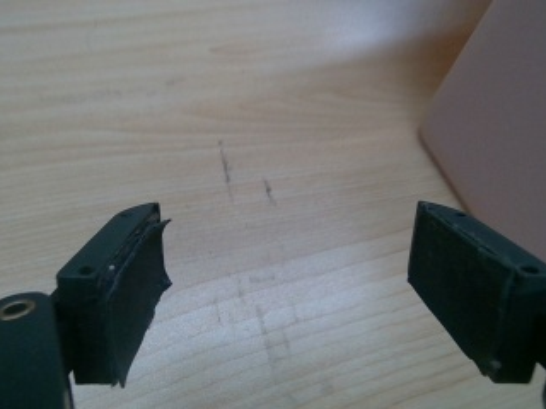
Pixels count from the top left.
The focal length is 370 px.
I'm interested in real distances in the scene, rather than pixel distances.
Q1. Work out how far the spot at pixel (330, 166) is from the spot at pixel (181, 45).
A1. approx. 13.6 centimetres

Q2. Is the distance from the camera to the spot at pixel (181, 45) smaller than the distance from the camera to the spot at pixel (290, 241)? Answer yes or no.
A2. no

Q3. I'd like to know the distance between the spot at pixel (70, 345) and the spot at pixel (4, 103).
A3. approx. 21.0 centimetres

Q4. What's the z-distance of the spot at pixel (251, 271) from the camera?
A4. approx. 18.2 centimetres

